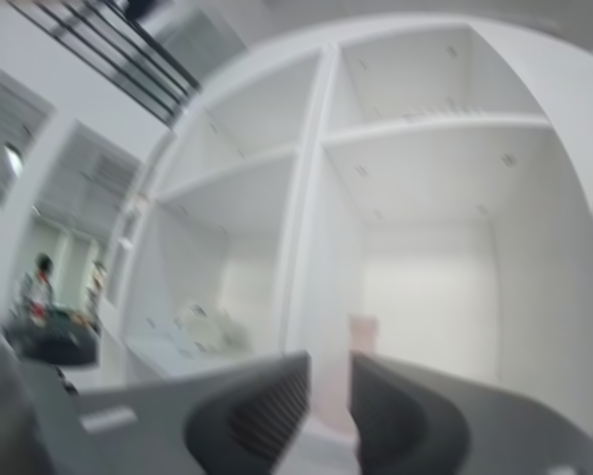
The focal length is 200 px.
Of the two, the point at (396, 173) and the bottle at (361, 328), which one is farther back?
point at (396, 173)

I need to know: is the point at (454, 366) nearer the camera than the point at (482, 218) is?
yep

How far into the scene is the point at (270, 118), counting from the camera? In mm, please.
577

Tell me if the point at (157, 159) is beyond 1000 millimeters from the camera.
nope

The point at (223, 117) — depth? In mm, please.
593

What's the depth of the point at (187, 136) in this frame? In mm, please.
534

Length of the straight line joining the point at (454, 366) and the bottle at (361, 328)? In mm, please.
253

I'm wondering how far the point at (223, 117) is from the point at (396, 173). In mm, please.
577

